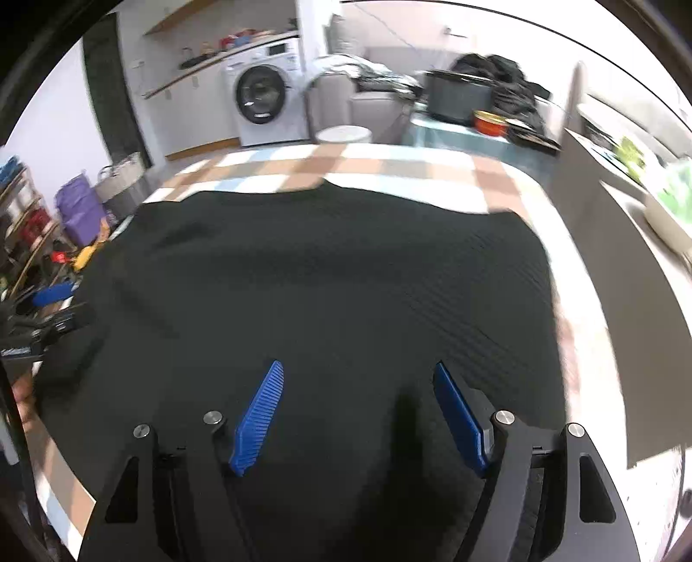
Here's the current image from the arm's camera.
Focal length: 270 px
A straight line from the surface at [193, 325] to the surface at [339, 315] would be 112 mm long.
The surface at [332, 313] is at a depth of 174 mm.
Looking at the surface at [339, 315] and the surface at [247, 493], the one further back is the surface at [339, 315].
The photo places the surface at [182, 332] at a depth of 168 mm.
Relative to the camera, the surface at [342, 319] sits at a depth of 170 mm.
